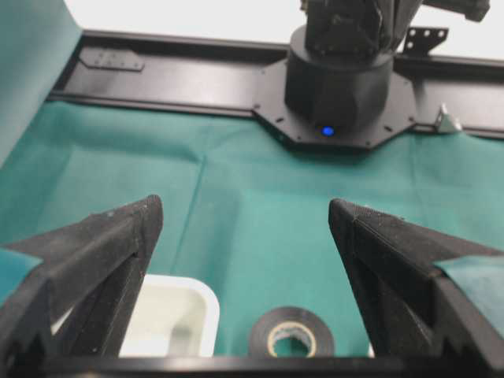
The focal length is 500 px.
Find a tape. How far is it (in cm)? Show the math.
Pixel: (282, 323)
Edge pixels: (250, 332), (330, 332)
Apparent span = 330 − 250 = 80 px
Actual span ≈ 6.3 cm
Depth = focal length × actual span / apparent span = 500 × 6.3 / 80 = 39.4 cm
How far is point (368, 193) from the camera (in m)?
0.54
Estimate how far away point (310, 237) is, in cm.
49.7
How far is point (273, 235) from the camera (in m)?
0.50
